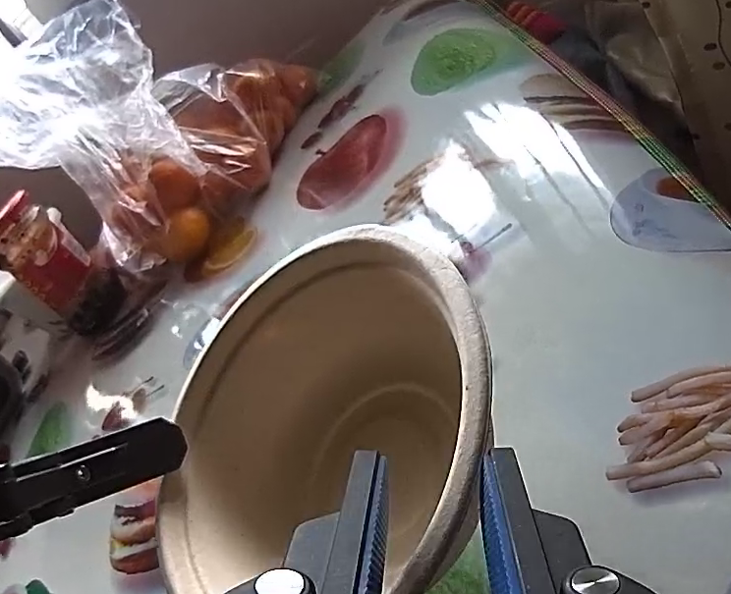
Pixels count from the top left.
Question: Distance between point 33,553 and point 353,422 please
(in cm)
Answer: The distance is about 31.9 cm.

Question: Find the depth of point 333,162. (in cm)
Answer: That's 42.9 cm.

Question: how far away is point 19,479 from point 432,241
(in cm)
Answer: Around 21.6 cm.

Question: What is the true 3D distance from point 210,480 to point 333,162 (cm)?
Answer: Around 28.6 cm.

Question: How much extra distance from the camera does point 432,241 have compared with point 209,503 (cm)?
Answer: Approximately 11.0 cm.

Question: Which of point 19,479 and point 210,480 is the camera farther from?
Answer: Point 210,480 lies farther out.

